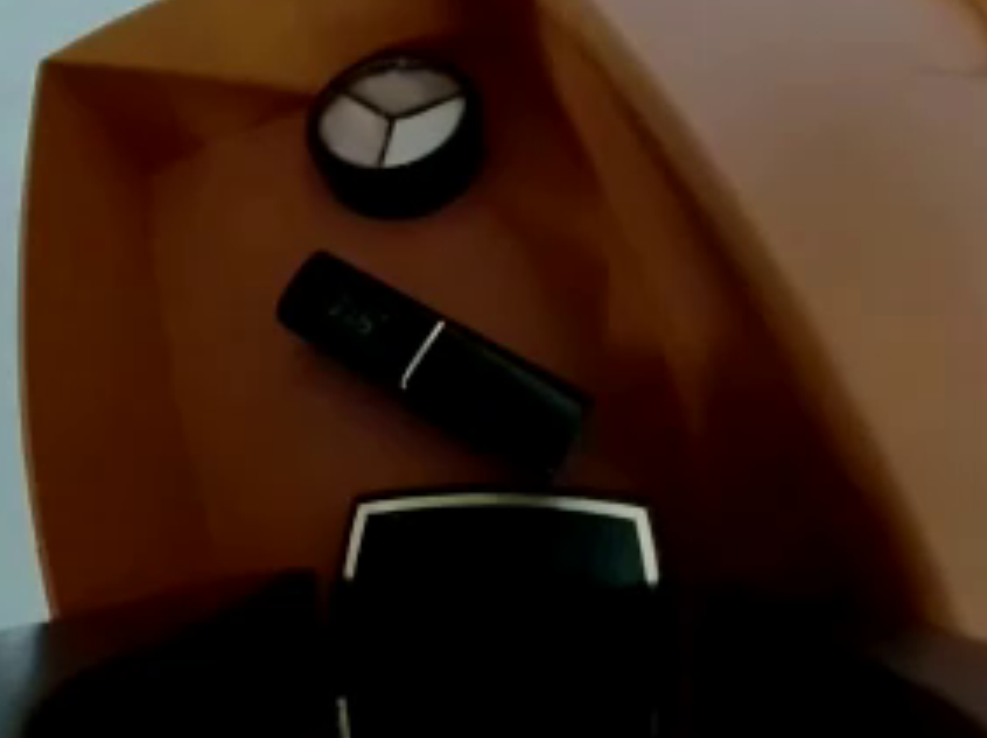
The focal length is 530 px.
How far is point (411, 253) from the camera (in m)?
0.143
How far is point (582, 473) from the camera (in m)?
0.121
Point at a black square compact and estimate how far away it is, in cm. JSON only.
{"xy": [498, 655], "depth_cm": 9.4}
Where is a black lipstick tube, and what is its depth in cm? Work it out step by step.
Location: (432, 369)
Edges: (407, 407), (453, 324)
Apparent size = sqrt((453 - 407)^2 + (407 - 324)^2) = 95 px
Actual size ≈ 2.0 cm
Distance from the camera = focal length * actual size / apparent size = 530 * 2.0 / 95 = 11.2 cm
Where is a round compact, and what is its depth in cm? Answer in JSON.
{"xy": [400, 131], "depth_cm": 13.8}
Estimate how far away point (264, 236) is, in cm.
14.7
